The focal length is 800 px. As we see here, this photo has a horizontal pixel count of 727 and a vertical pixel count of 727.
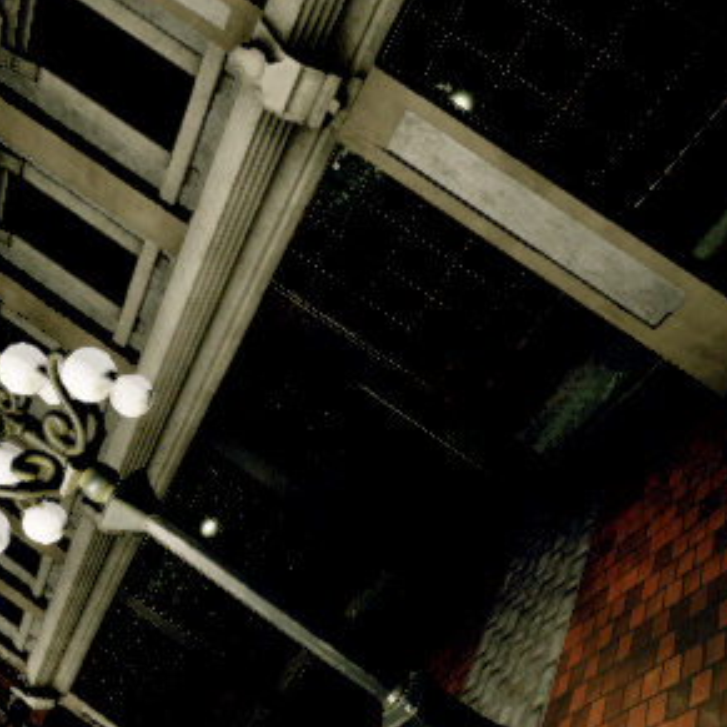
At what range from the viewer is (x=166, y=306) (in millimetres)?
6688

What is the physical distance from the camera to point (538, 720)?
14.7 ft

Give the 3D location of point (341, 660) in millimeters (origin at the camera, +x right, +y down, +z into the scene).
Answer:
(-111, 1485, 3832)

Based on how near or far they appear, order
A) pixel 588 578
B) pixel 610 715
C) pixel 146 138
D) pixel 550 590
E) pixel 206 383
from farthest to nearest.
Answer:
pixel 206 383 → pixel 146 138 → pixel 550 590 → pixel 588 578 → pixel 610 715

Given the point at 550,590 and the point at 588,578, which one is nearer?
the point at 588,578

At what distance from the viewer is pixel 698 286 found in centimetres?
529

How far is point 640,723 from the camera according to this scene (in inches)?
145

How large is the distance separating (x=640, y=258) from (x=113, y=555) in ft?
21.0

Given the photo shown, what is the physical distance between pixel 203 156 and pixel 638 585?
426cm

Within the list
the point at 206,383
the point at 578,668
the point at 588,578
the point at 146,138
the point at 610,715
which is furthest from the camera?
the point at 206,383

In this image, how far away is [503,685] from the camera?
5280mm

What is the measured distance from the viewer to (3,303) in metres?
7.75

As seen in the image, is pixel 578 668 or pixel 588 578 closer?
pixel 578 668

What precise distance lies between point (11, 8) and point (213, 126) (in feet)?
5.83

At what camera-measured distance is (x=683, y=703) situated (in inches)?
139

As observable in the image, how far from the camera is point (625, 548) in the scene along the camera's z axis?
5.22 m

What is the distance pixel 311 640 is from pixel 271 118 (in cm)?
346

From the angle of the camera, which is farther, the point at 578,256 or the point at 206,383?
the point at 206,383

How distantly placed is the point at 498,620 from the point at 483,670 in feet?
1.84

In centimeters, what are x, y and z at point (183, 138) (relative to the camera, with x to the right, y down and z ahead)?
(-137, -163, 614)

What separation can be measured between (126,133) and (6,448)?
3.14 metres

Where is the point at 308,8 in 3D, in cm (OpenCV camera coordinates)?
(-36, -204, 509)

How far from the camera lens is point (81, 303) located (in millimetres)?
7418
